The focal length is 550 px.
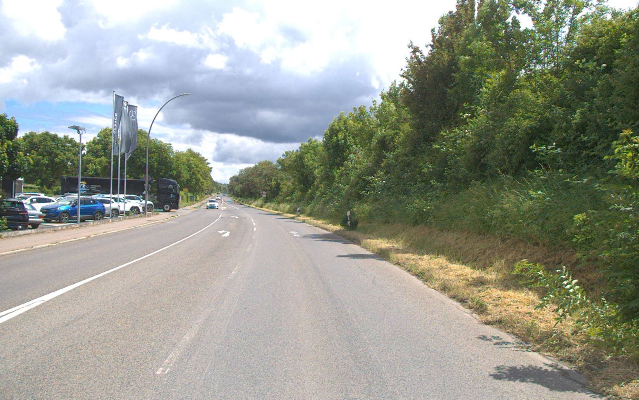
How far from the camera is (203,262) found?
1327 centimetres

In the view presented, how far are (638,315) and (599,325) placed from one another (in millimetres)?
662

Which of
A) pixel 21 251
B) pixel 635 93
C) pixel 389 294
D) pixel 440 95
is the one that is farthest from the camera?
pixel 440 95

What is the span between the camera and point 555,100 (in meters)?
12.5

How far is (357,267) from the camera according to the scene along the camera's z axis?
41.5 feet

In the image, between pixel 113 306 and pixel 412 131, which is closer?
pixel 113 306

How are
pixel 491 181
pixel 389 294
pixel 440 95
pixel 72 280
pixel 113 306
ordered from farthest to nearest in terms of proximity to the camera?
pixel 440 95, pixel 491 181, pixel 72 280, pixel 389 294, pixel 113 306

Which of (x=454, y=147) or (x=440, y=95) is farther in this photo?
(x=440, y=95)

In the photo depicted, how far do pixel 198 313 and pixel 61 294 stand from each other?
2.90 meters

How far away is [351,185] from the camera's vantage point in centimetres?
3518

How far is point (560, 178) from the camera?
1063cm

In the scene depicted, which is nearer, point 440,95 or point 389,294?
point 389,294

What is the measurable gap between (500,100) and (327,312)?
11.5 metres

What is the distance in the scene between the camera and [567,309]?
232 inches

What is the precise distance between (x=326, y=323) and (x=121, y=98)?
130 feet

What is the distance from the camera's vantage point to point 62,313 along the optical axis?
7.42m

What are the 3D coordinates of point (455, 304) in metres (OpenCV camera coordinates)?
(2.02, 1.48, 8.10)

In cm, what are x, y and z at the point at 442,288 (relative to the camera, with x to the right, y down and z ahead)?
(217, 148, 965)

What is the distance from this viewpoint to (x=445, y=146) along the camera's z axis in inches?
833

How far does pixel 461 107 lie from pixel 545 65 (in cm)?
542

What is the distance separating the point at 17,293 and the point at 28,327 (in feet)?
9.53

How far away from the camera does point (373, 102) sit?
143ft

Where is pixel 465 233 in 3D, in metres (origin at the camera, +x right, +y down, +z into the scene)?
(3.76, 0.83, 14.10)
